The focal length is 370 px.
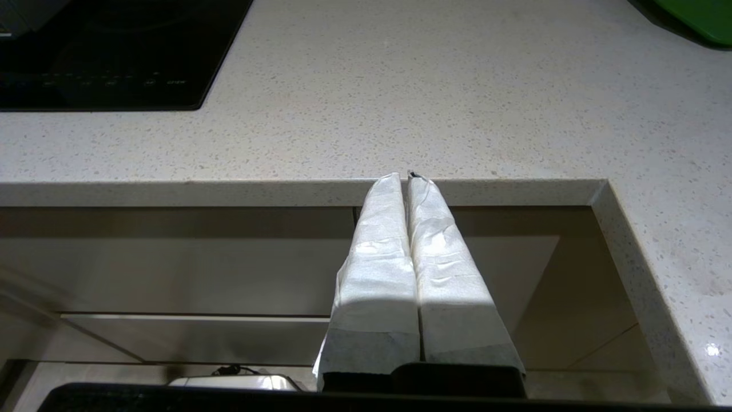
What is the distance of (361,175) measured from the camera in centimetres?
26.6

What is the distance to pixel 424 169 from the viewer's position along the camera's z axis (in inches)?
10.52

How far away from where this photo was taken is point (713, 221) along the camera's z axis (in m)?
0.239
